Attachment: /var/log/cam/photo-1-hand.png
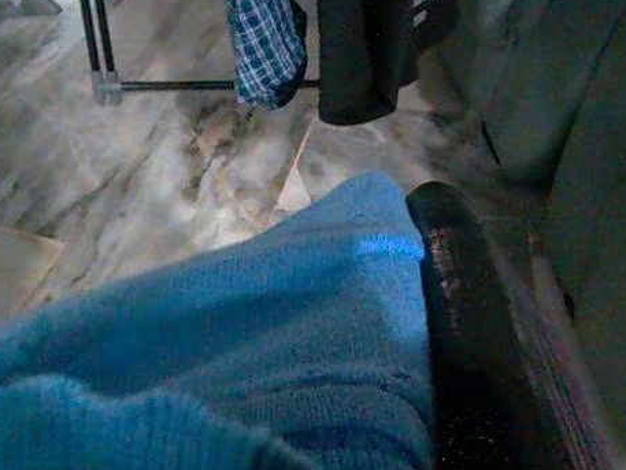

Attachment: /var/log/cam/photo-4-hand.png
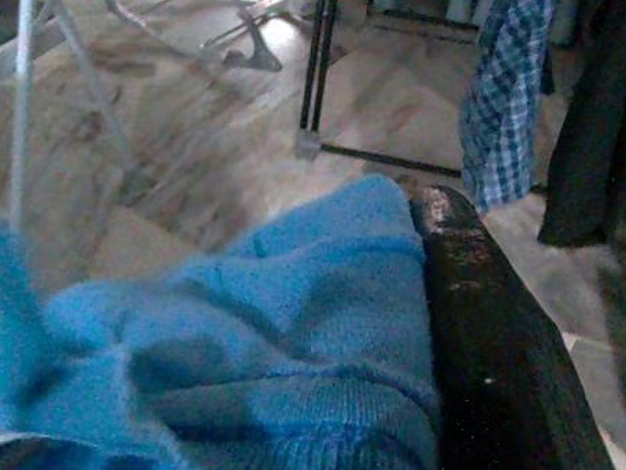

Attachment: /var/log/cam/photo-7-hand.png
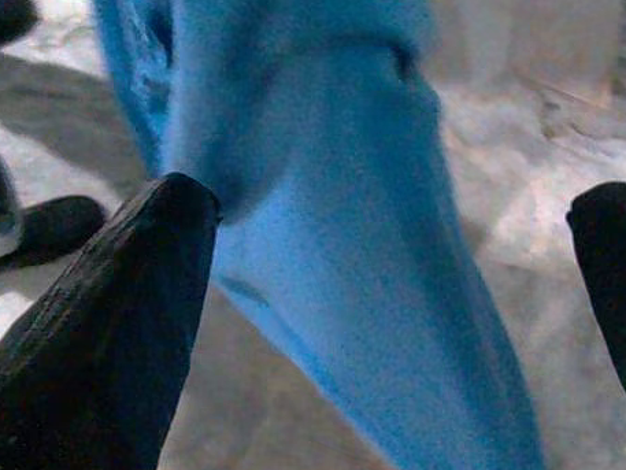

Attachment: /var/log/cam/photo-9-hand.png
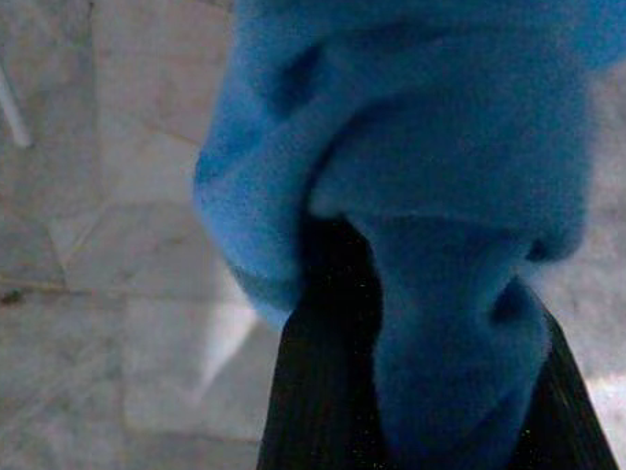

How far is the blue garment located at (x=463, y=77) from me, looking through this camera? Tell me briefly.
Depth: 5.7 cm.
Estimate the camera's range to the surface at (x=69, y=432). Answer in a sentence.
I'd say 66.9 cm.
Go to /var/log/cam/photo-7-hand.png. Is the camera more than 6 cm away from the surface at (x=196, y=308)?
Yes.
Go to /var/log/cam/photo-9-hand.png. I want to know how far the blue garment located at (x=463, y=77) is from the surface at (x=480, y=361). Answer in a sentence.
I get 3.0 cm.
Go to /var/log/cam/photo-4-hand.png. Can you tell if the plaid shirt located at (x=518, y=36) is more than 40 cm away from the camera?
Yes.
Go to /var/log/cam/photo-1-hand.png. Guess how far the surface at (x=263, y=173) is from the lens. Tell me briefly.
About 106.4 cm from the camera.
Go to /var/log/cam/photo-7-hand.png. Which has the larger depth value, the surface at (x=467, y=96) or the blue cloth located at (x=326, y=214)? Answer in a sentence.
My answer is the surface at (x=467, y=96).
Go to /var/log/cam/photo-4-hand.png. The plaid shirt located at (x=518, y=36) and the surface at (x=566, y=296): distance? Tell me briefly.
approx 55.4 cm
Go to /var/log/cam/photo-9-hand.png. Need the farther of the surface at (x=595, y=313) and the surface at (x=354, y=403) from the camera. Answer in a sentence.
I'd go with the surface at (x=595, y=313).
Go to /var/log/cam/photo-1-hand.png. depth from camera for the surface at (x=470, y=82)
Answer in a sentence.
That's 108.4 cm.
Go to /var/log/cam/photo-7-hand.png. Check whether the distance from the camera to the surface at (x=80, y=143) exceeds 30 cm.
Yes.
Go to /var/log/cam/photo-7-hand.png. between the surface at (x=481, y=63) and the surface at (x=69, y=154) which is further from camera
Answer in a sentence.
My answer is the surface at (x=481, y=63).
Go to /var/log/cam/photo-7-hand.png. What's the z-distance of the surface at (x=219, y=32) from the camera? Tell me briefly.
9.9 cm from the camera.
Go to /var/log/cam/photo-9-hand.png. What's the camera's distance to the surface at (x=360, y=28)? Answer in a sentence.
It's about 6.0 cm away.
